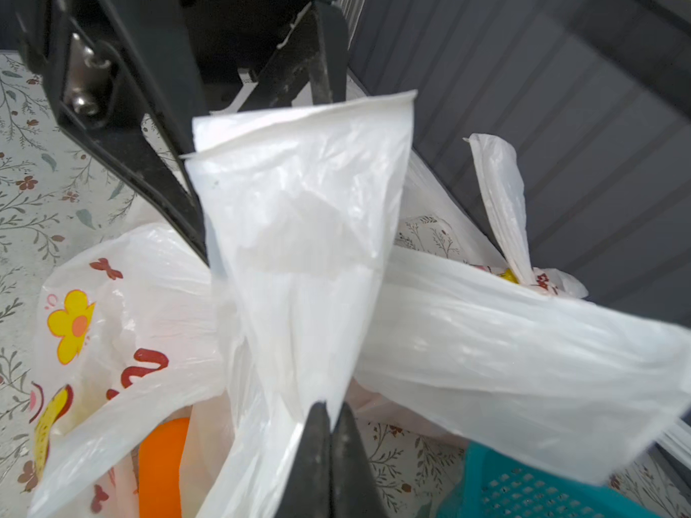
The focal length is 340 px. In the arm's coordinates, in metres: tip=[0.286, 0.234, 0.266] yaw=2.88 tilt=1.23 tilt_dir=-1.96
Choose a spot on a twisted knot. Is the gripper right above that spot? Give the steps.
Twisted knot: pixel (524, 273)
Spot straight below the gripper: (230, 512)
Error right in the image ≈ 0.210 m
Error up in the image ≈ 0.156 m
Image right, in the arm's axes = (cos(yaw), sin(yaw)) = (cos(2.88), sin(2.88)) = (-0.966, 0.259)
Image up, in the arm's axes = (-sin(yaw), cos(yaw)) = (-0.259, -0.966)
Move = error right × image right + error up × image up = 0.210 × (-0.966, 0.259) + 0.156 × (-0.259, -0.966) = (-0.243, -0.096) m
New position = tip + move = (0.286, 0.234) + (-0.243, -0.096) = (0.043, 0.138) m
Length of the move = √((-0.243)² + (-0.096)²) = 0.261 m
Lined up (within 0.02 m)? 0.261 ≥ 0.02, so no
